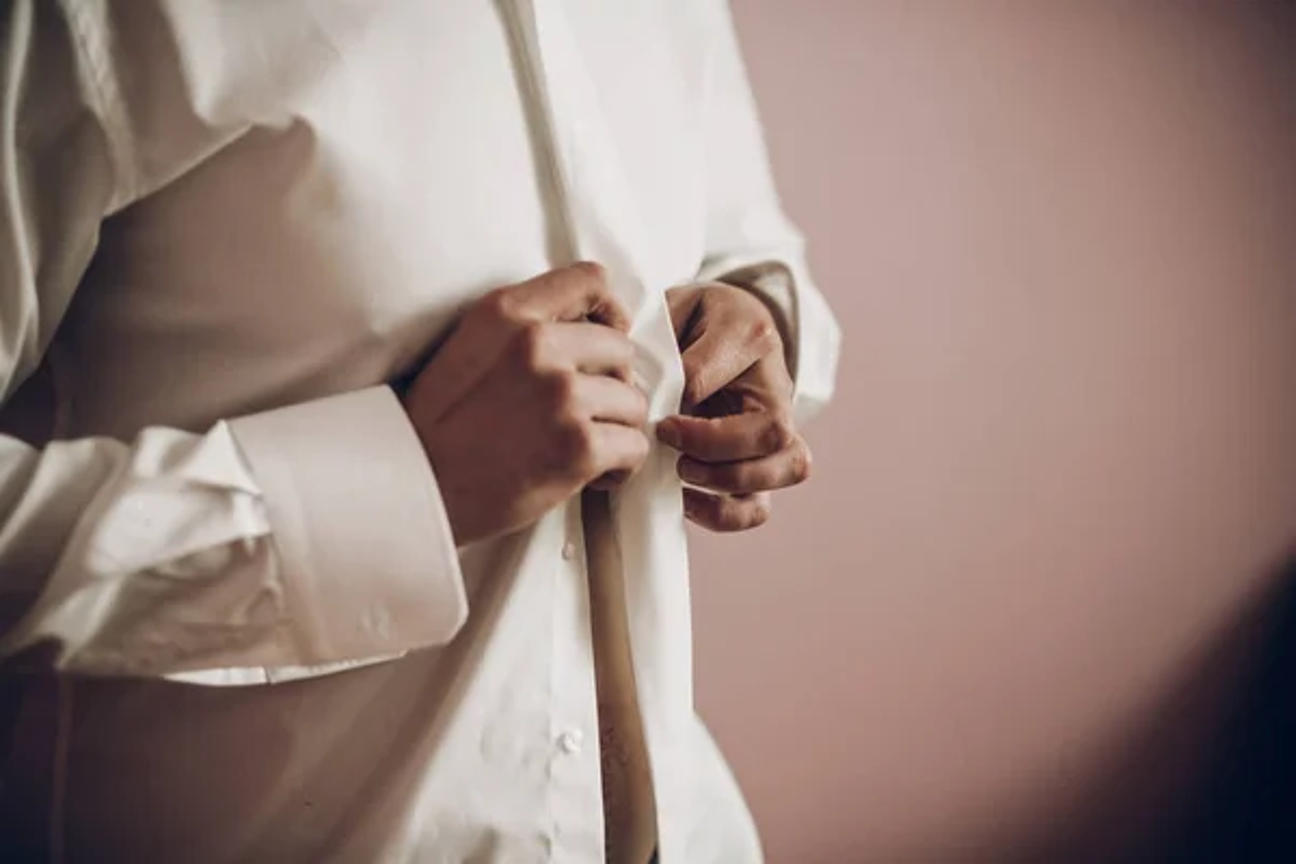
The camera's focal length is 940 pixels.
1. What's the as-the-crow-flies distance from the surface at (44, 130) to the shirt cuff at (355, 528)?
A) 176 millimetres
B) 48 millimetres
C) 91 millimetres
A
2. What's the as-the-crow-flies distance from the surface at (605, 16) to the surface at (422, 238)?
A) 315 millimetres
B) 165 millimetres
C) 603 millimetres
B
3. Estimate the distance from the camera to the shirt cuff at (355, 528).
A) 334 millimetres
B) 157 millimetres
A
4. Tell me how far into the scene the surface at (44, 130) sits, measured from the camera.
A) 328 millimetres
B) 1106 millimetres
C) 602 millimetres
D) 2031 millimetres
A
5. What's the camera depth reading for the surface at (221, 523)?
A) 1206 millimetres
B) 616 millimetres
C) 315 millimetres
D) 161 millimetres
C
